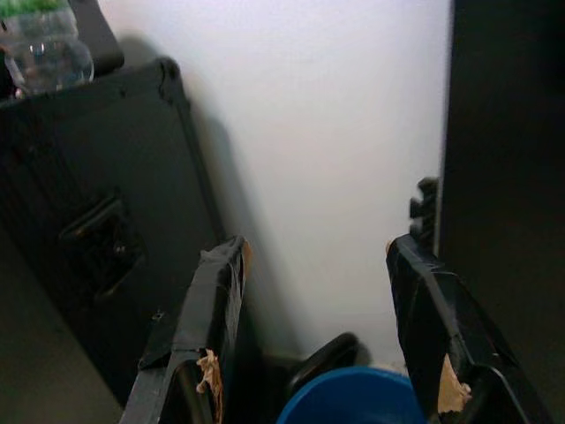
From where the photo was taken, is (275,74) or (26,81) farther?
(275,74)

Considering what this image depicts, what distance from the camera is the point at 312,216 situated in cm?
67.5

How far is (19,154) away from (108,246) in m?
0.131

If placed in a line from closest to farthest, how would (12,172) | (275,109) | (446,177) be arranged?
(12,172), (446,177), (275,109)

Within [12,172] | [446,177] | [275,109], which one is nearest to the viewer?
[12,172]

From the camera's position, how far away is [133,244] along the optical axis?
435 millimetres

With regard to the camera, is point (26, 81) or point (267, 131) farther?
point (267, 131)

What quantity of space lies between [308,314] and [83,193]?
0.601 metres

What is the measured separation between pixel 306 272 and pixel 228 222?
0.198 metres

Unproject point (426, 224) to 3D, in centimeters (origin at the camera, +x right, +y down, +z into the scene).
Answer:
(23.8, 2.9, 59.0)

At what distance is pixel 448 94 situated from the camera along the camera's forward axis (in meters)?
0.368

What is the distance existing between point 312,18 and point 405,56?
0.446ft

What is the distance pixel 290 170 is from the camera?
631 millimetres

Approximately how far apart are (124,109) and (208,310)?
43.0 cm

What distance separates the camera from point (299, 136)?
1.940ft

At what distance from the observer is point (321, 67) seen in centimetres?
52.1

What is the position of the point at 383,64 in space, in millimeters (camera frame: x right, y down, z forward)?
(141, -198, 498)

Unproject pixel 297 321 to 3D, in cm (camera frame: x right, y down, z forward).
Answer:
(3.5, 27.6, 86.1)

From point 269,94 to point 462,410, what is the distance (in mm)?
546

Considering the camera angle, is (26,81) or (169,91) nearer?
(26,81)

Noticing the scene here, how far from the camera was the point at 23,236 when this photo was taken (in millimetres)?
305

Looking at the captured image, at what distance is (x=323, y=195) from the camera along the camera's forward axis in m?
0.642

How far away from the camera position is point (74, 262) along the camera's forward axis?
353 millimetres
